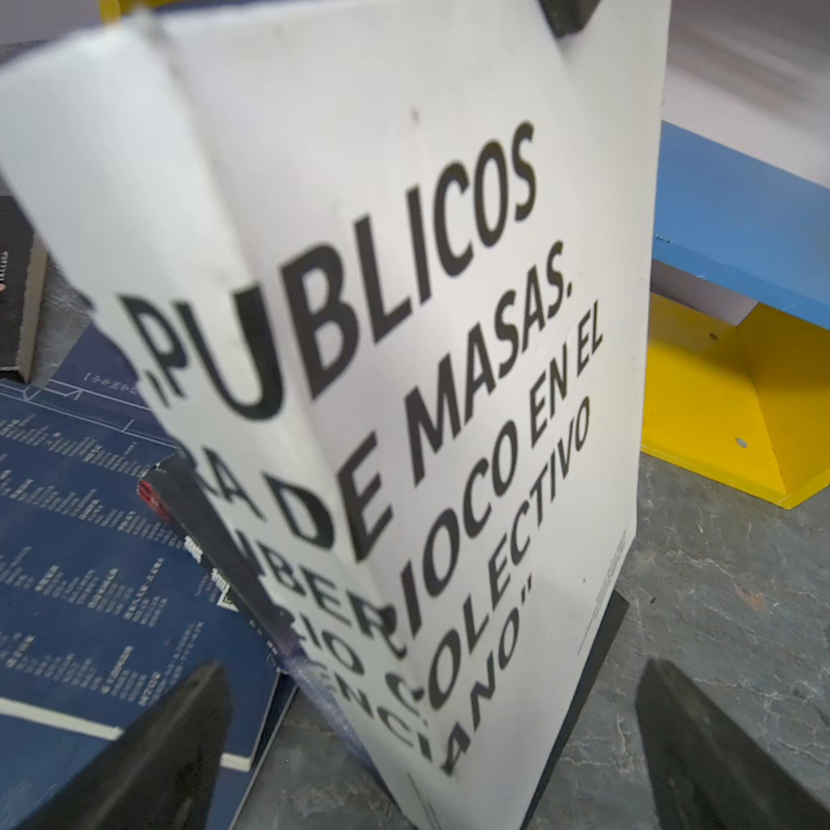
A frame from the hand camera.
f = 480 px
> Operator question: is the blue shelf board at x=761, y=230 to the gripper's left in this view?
Nope
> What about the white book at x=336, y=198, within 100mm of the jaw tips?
Yep
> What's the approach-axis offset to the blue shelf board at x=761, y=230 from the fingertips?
To be level with the blue shelf board at x=761, y=230, the gripper must still advance 10in.
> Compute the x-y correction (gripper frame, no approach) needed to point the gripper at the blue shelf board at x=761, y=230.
Aligning the claw with the blue shelf board at x=761, y=230 in gripper coordinates takes 8in to the right and 2in up.
